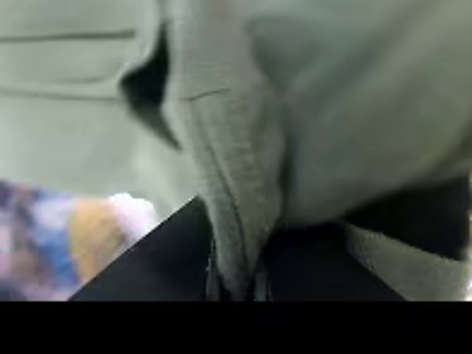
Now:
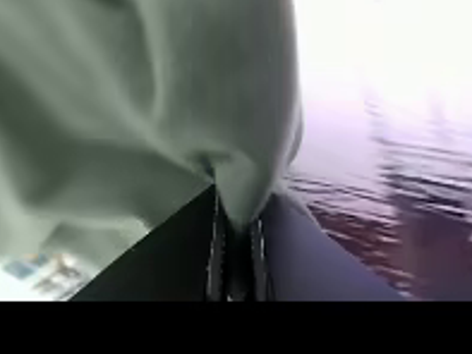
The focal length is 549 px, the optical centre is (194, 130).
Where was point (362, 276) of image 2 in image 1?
on the gripper
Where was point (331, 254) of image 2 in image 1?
on the gripper
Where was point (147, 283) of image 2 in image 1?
on the gripper
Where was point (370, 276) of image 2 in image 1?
on the gripper
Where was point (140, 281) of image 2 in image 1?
on the gripper
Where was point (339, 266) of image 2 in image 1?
on the gripper
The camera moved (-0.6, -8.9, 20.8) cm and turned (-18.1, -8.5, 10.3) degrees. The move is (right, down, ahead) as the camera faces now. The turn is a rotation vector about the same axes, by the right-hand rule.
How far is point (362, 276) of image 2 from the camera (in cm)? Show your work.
Match in image 1: it moves with the camera, so can't triangulate
Depth: about 11.1 cm
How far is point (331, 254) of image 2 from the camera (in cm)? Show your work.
Match in image 1: it moves with the camera, so can't triangulate
Depth: about 12.2 cm
